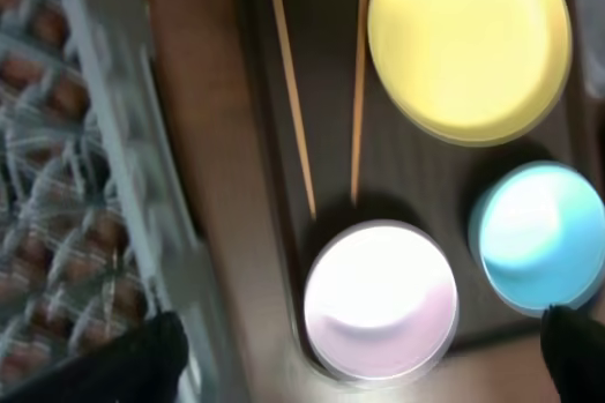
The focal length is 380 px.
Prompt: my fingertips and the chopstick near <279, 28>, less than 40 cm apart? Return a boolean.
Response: true

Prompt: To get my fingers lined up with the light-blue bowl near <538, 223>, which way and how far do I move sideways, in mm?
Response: Roughly 168 mm right.

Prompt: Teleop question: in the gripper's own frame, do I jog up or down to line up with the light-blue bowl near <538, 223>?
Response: It's down in the gripper's frame.

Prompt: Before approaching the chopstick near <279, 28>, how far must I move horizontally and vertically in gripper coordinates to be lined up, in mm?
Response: Move 65 mm left and 61 mm up.

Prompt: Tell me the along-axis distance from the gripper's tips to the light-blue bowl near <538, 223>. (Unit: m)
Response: About 0.232 m.

